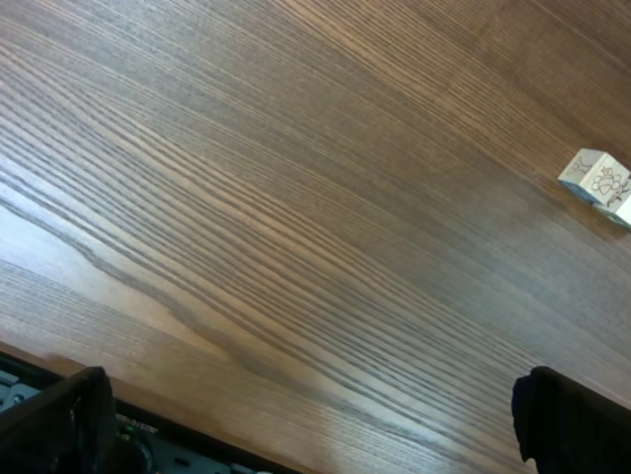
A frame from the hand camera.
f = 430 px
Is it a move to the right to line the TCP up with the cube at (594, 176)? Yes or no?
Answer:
Yes
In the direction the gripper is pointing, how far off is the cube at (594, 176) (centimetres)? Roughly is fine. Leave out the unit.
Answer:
24
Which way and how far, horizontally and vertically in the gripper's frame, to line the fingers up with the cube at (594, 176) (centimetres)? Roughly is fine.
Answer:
21 to the right; 3 down
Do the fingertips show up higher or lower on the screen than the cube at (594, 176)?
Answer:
Lower
